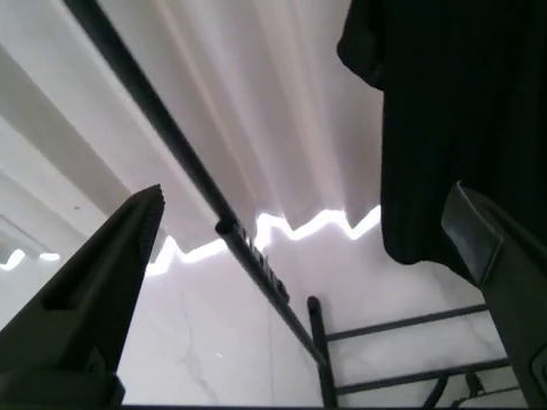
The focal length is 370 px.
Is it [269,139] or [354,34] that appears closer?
[354,34]

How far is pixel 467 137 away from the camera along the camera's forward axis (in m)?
0.454

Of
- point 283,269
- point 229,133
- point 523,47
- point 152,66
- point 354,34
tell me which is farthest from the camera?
point 283,269

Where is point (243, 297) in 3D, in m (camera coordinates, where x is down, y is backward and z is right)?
(0.309, -1.223, -0.100)

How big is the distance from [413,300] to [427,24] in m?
0.874

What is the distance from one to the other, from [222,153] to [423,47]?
0.688 meters

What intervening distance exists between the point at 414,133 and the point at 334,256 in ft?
2.503

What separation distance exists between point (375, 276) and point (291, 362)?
0.366m

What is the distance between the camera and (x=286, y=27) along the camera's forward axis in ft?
2.459

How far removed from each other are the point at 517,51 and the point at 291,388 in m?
0.967

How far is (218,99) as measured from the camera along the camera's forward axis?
0.888m

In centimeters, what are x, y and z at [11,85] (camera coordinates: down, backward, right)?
(-26.7, -82.2, -58.5)

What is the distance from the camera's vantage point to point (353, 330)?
3.527 ft

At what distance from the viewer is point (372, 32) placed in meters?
0.468

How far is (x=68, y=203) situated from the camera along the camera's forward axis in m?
1.128

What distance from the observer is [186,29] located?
0.739 m

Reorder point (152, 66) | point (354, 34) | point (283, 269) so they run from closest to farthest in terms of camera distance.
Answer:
point (354, 34) → point (152, 66) → point (283, 269)

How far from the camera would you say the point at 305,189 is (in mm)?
1209

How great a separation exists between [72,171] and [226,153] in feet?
1.399

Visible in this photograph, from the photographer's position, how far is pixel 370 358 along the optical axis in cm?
102.3

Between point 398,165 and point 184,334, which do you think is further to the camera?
point 184,334

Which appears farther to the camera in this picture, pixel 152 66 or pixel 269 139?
pixel 269 139

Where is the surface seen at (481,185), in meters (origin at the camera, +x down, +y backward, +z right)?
(-0.026, -0.491, 0.277)
